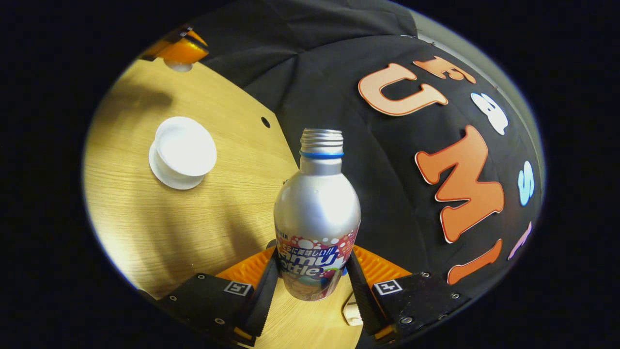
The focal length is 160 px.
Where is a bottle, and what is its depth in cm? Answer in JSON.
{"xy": [317, 213], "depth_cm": 8.6}
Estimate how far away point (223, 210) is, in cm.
22.0
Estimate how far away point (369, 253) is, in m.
0.116
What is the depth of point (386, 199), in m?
0.415
